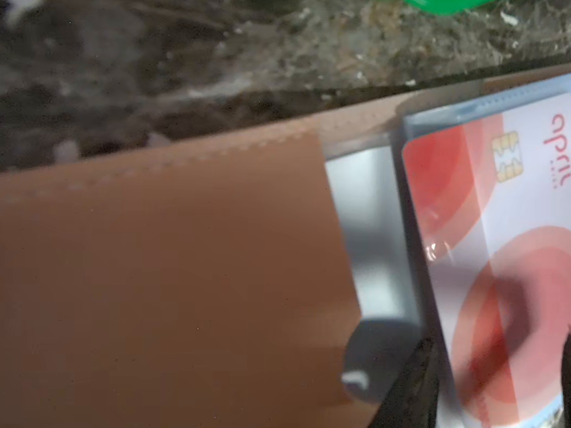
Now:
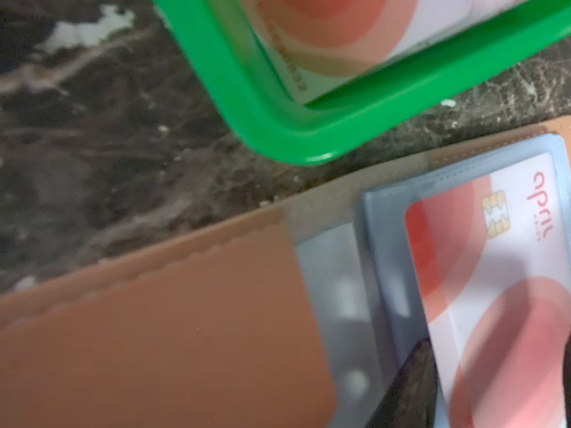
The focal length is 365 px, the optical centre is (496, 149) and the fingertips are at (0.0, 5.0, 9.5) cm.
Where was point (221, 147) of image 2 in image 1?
[284, 26]
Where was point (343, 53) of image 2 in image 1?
out of view
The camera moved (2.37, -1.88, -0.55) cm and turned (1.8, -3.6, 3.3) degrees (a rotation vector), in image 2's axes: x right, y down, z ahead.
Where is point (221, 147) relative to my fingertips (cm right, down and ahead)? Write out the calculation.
Match in image 1: (284, 26)
Lens distortion: small
Corrected for the turn = (284, 26) rotated by (-1.8, 3.6, -3.3) degrees = (309, 54)
Disparity in y = 54 - 147 = -93 px
Pixels from centre = 54 - 149 = -95 px
Depth = (focal length × move down - pixels from centre × move ahead) / disparity = (365 × (-1.88) - (-95) × (-0.55)) / (-93) = (-686.2 - 52.25) / (-93) = -738.45 / (-93) = 7.9 cm
Right of the camera = (x - centre x) × depth / focal length = (221 - 496) × 7.9 / 365 = -6.0 cm
Down from the camera = (y - centre y) × depth / focal length = (147 - 149) × 7.9 / 365 = 0.0 cm
From the fingertips = (right, down, depth) - fingertips = (-6.0, 0.0, 7.9) - (0.0, 5.0, 9.5) = (-6.0, -5.0, -1.6) cm
Is that point where the fingertips would close? no
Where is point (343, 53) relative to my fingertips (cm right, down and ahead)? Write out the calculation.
Match in image 1: out of view, so can't triangulate
Estimated depth ≈ 7.7 cm
Right of the camera = (x - centre x) × depth / focal length = (343 - 496) × 7.7 / 365 = -3.2 cm
Down from the camera = (y - centre y) × depth / focal length = (53 - 149) × 7.7 / 365 = -2.0 cm
From the fingertips = (right, down, depth) - fingertips = (-3.2, -2.0, 7.7) - (0.0, 5.0, 9.5) = (-3.2, -7.0, -1.8) cm
Is that point where the fingertips would close? no
